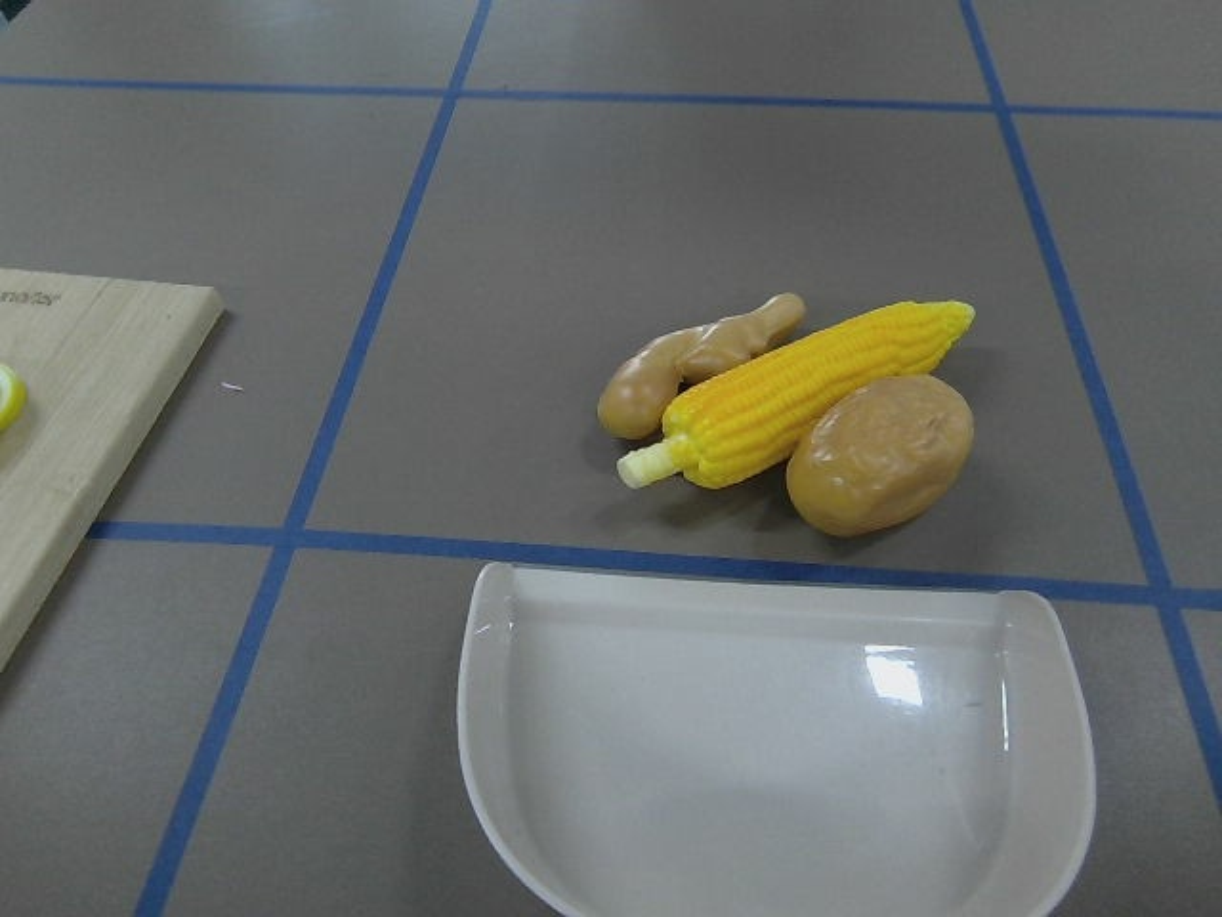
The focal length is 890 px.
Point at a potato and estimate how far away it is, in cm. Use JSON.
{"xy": [884, 453], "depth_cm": 37.4}
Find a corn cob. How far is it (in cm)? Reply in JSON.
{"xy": [736, 425], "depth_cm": 39.7}
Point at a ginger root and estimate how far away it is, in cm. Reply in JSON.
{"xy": [690, 354], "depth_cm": 44.5}
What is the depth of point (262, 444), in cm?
45.4
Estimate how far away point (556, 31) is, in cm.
71.1
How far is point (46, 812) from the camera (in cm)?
34.0
